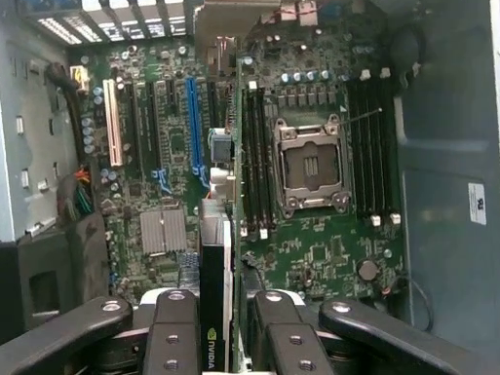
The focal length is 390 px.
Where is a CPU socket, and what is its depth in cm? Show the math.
Position in the image: (310, 153)
Edges: (307, 126), (314, 206)
Apparent span = sqrt((314 - 307)^2 + (206 - 126)^2) = 80 px
Actual span ≈ 8.3 cm
Distance from the camera = focal length * actual span / apparent span = 390 * 8.3 / 80 = 40.5 cm
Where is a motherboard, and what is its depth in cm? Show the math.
Position in the image: (305, 87)
Edges: (94, 190), (394, 140)
Apparent span = sqrt((394 - 94)^2 + (190 - 140)^2) = 304 px
Actual span ≈ 31.1 cm
Distance from the camera = focal length * actual span / apparent span = 390 * 31.1 / 304 = 39.9 cm
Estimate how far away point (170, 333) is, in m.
0.086
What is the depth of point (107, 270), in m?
0.378
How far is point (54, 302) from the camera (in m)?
0.269
